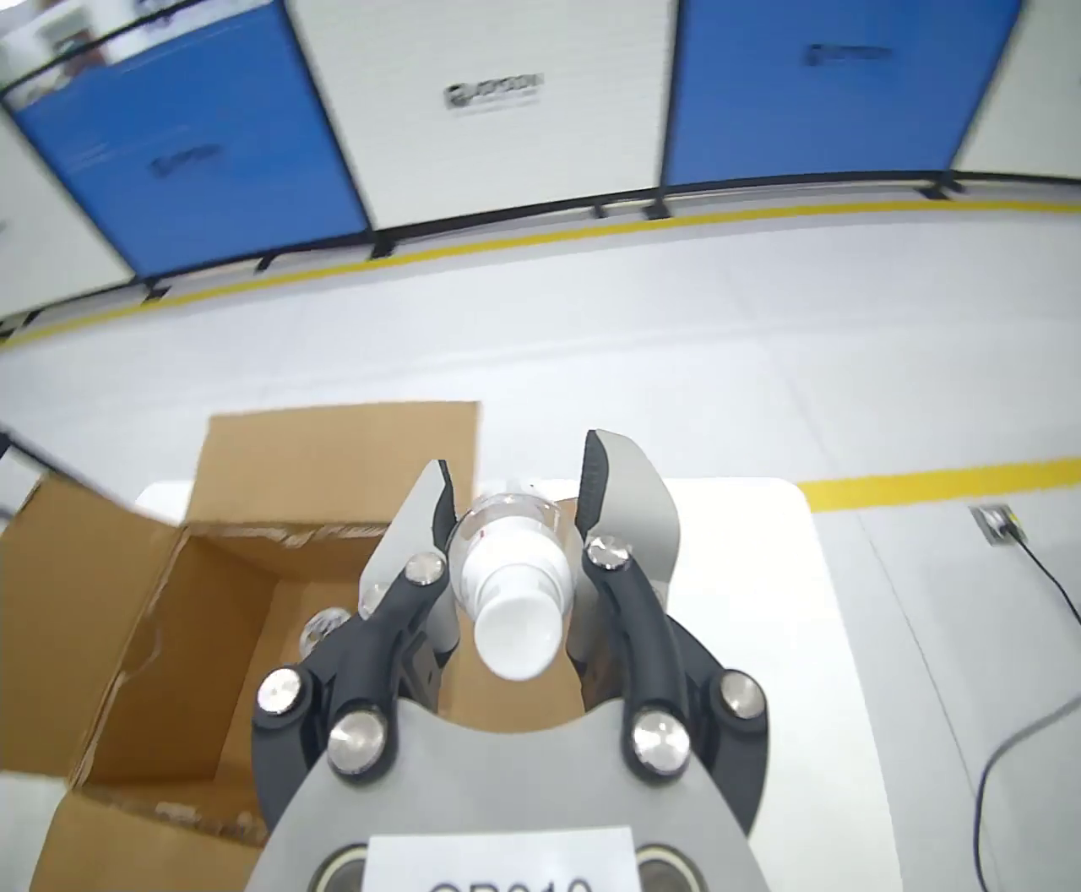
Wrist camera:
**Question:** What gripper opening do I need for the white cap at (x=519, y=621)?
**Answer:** The span of the white cap at (x=519, y=621) from edge to edge is 0.017 m.

